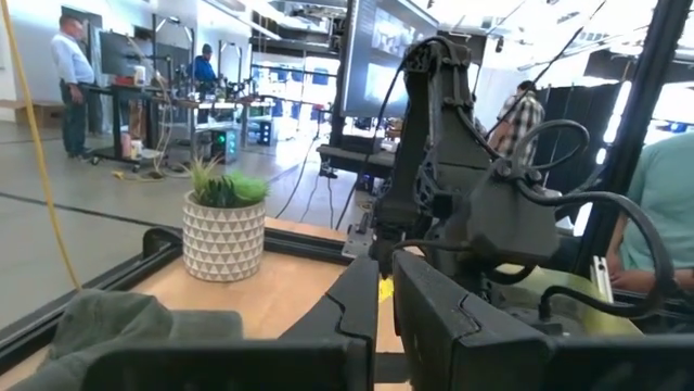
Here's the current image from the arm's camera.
### In terms of distance from the camera, does the spot at <464, 155> exceed the spot at <567, 278>?
no

### What distance separates the spot at <377, 236> from the camera (inches)? Roughly is fine.
It's 27 inches away.

### quick q: the spot at <240, 50> under 280 inches from the cam?
yes

